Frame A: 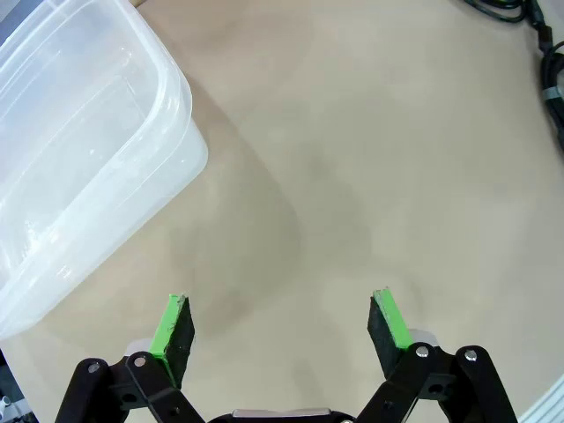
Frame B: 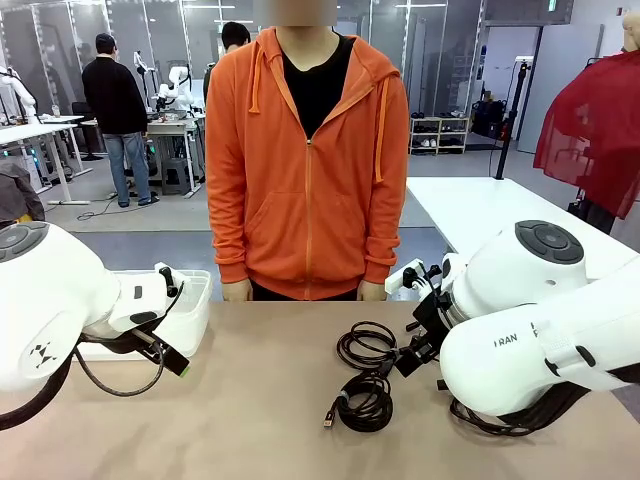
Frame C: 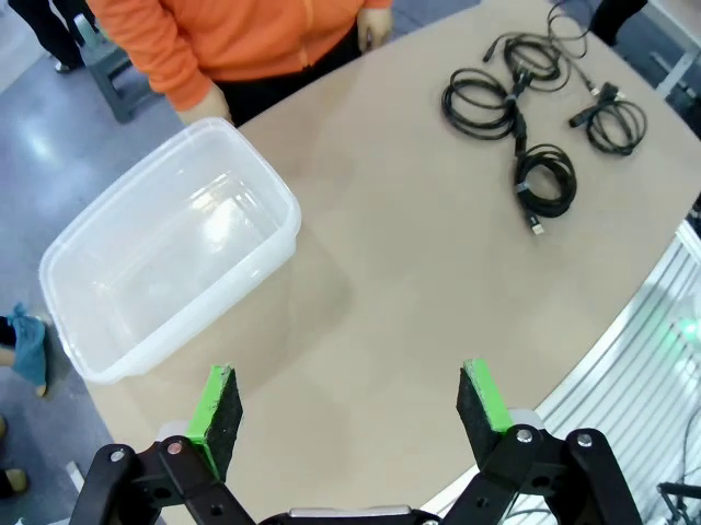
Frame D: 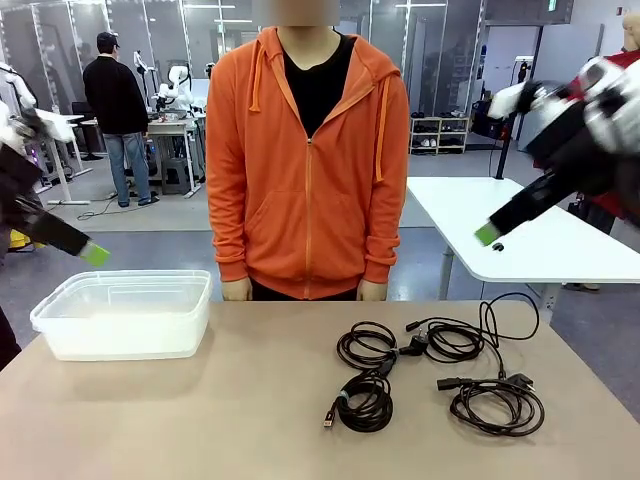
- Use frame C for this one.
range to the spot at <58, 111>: 181.3 cm
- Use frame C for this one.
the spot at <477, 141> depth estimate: 57.8 cm
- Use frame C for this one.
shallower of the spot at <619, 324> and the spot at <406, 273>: the spot at <406, 273>
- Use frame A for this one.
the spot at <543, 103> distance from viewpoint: 22.7 cm
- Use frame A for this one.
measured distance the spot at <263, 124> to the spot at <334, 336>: 17.9 cm
